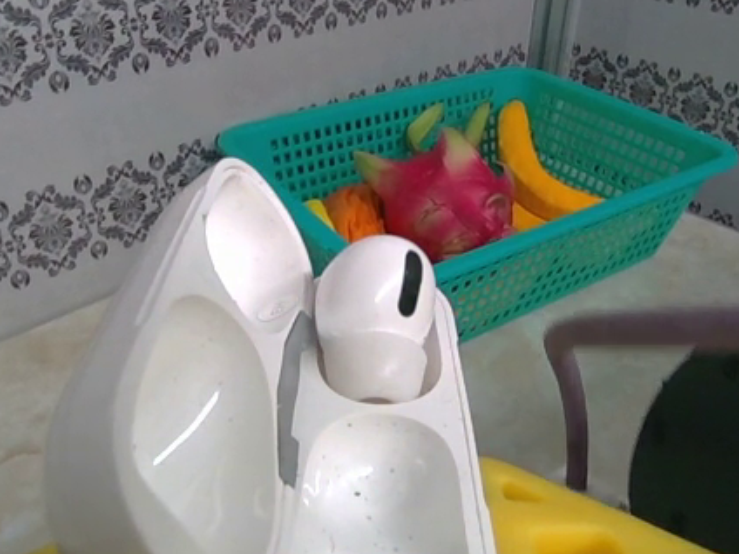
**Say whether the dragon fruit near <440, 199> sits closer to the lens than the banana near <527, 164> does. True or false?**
True.

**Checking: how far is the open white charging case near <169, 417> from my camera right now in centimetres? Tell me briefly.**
The depth is 5.9 cm.

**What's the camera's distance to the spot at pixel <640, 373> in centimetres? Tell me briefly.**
Its depth is about 47.9 cm.

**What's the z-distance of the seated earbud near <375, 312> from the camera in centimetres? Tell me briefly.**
It's roughly 8.1 cm from the lens.

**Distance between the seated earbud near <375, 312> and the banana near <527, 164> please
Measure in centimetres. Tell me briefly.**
Approximately 54.0 cm.

